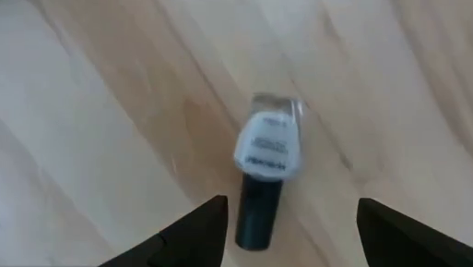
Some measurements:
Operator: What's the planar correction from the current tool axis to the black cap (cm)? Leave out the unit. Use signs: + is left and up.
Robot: [+1.2, +0.2]
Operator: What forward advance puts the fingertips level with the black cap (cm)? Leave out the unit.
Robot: 1.0
